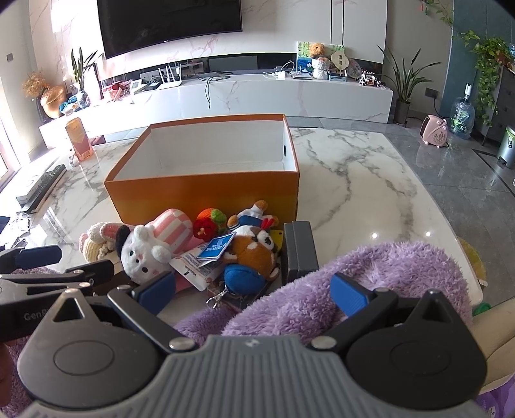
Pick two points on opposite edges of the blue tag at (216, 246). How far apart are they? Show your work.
Physical size ~ 4.2 cm
Endpoints: (205, 260), (229, 233)
Size in pixels = sqrt((229 - 205)**2 + (260 - 233)**2) = 36 px
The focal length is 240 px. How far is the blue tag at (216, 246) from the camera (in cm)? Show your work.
Distance from the camera = focal length * physical size / size in pixels = 240 * 4.2 / 36 = 28.0 cm
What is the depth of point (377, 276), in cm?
17.1
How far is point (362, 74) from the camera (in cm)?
156.9
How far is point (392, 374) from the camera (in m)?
0.040
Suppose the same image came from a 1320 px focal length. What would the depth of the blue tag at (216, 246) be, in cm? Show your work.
Distance from the camera = focal length * physical size / size in pixels = 1320 * 4.2 / 36 = 154.0 cm
